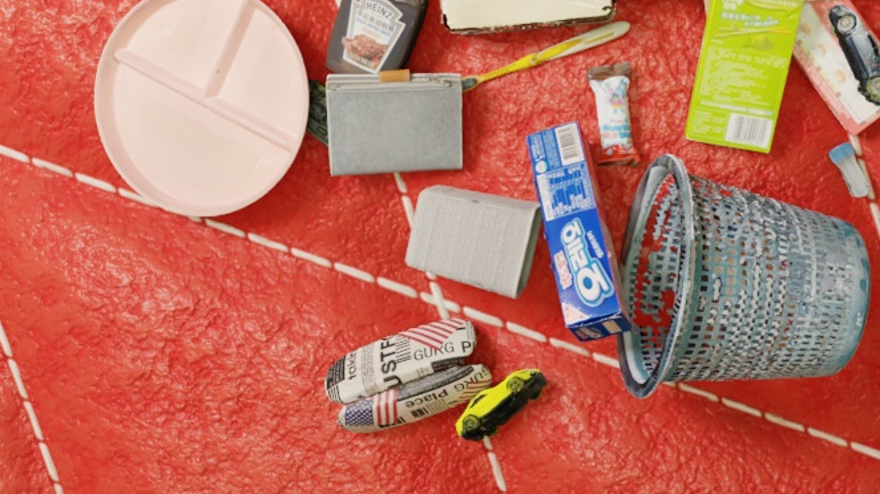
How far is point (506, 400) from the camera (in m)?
1.218
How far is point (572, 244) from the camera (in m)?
1.129
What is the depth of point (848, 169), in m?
1.198
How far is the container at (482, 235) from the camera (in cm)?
119.5
